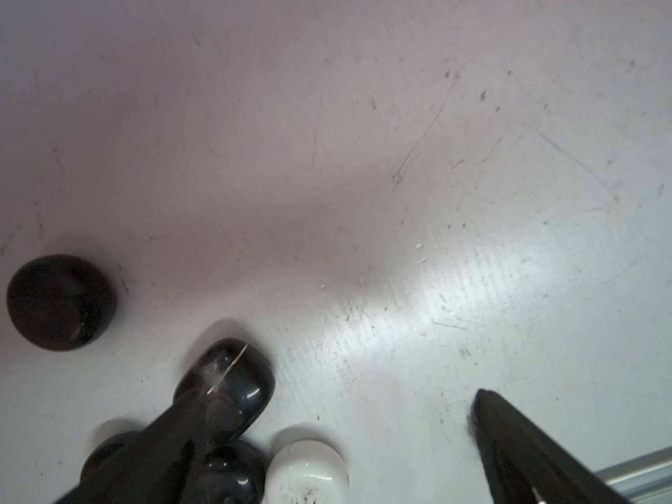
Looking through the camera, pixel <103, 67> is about one hundred forty-two millimetres away.
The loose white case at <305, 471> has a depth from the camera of one hundred fifty-seven millimetres.
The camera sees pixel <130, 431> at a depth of one hundred eighty-two millimetres.
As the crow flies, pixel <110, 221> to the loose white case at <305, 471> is one hundred sixty-eight millimetres.
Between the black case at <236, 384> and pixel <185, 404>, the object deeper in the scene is the black case at <236, 384>.
